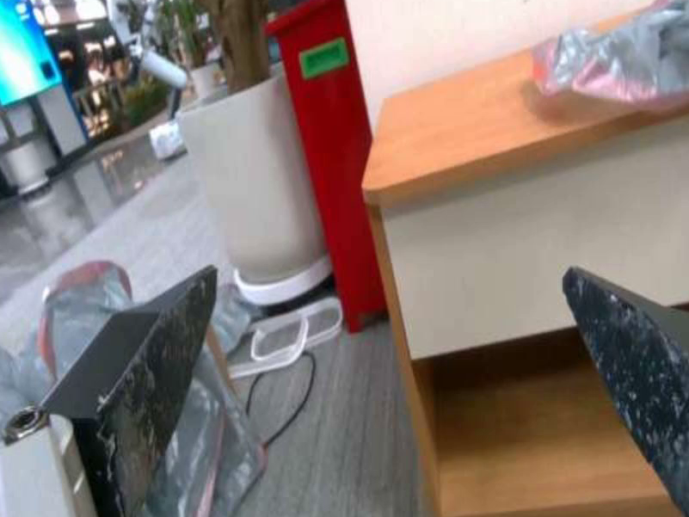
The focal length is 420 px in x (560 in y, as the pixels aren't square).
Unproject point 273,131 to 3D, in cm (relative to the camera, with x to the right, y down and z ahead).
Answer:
(-17.0, -22.8, 101.4)

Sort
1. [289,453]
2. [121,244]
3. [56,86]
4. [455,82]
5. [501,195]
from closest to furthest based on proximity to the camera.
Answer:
1. [501,195]
2. [455,82]
3. [289,453]
4. [121,244]
5. [56,86]

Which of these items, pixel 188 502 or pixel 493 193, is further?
pixel 188 502

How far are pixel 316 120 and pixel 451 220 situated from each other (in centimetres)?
56.0

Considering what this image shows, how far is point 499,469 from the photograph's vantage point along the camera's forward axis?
0.588 metres

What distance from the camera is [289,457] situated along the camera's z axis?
82.8cm

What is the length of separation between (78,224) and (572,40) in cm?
357.8

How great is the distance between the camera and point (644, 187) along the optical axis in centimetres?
36.4

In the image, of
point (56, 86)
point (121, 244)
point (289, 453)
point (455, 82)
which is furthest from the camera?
point (56, 86)

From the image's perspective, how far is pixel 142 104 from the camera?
19.394 feet

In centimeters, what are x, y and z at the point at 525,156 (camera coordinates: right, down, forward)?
(15.6, -6.5, 35.8)

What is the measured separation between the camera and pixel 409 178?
1.257ft

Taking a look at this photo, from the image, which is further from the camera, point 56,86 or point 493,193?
point 56,86

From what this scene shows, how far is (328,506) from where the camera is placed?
717 millimetres

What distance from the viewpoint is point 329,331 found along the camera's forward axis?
1.087 metres

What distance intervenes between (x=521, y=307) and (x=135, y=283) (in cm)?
183.9

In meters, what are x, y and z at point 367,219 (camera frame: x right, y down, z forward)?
(0.053, -0.066, 0.963)

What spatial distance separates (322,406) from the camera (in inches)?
35.57

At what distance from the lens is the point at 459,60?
68.2 cm

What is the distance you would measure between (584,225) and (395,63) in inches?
16.06

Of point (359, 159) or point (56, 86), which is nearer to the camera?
point (359, 159)

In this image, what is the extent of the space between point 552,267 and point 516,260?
35 mm

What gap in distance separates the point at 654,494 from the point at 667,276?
0.795 ft
